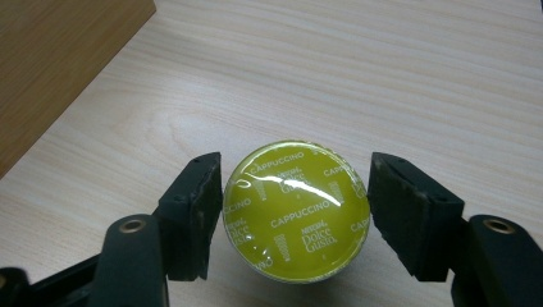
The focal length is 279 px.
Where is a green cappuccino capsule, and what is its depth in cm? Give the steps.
Position in the image: (296, 211)
Opposite edges: (243, 158), (348, 262)
Span in the image = √((348 − 243)² + (262 − 158)²) = 148 px
True span ≈ 4.5 cm
Distance from the camera = focal length × true span ÷ span in the image = 279 × 4.5 ÷ 148 = 8.5 cm
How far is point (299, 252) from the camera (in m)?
0.080
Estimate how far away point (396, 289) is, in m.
0.119
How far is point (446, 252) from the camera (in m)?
0.069
